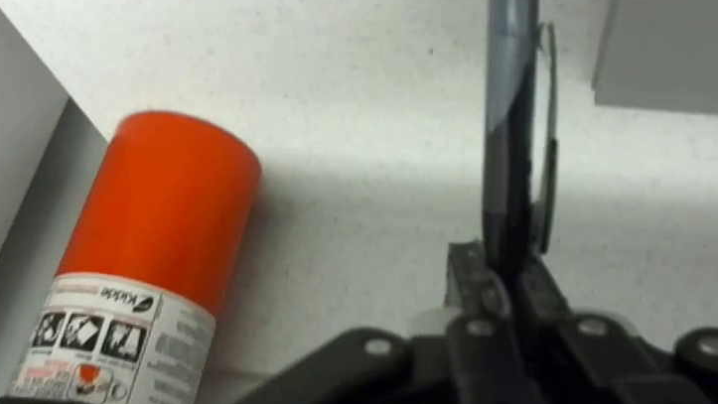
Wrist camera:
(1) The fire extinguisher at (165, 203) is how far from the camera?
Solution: About 35.5cm.
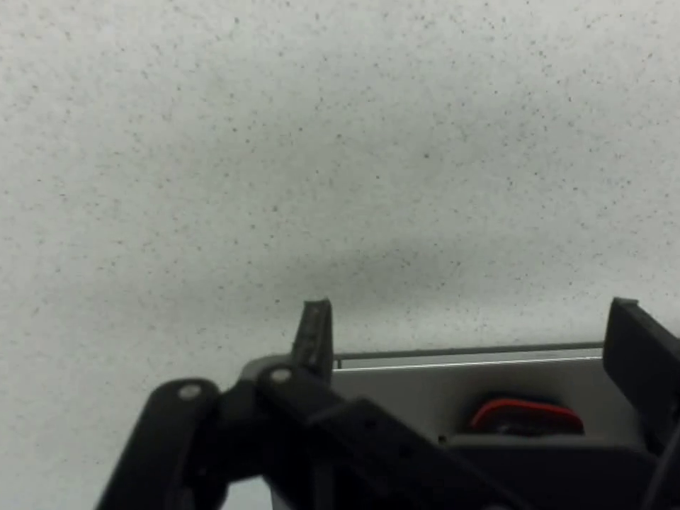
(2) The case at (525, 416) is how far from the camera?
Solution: About 31.1cm.
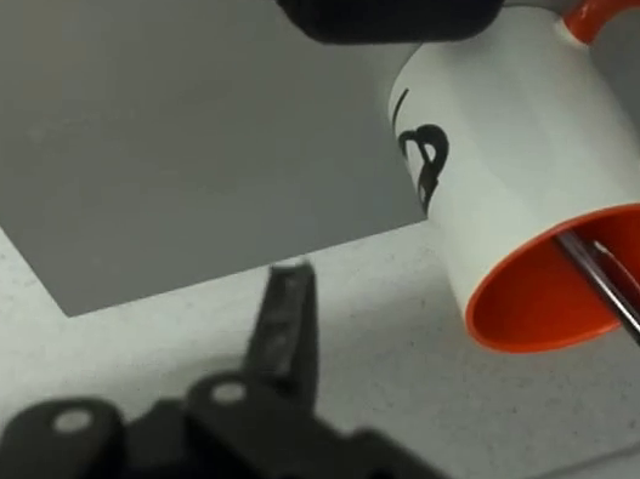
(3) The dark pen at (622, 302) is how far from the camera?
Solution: About 30.7cm.
